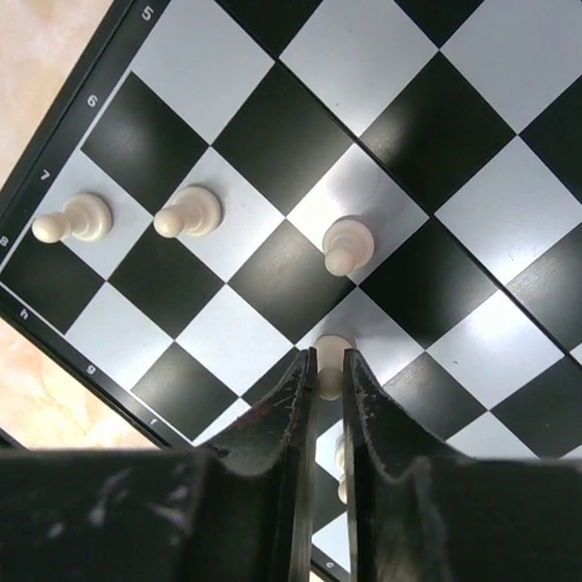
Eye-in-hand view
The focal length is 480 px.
1. Sweeping sideways from the photo's centre, which direction gets you to the white pawn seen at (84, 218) before you hit the edge, left or right?
Left
2. Shifting the gripper to the camera's right: is that moving closer to the white pawn?
No
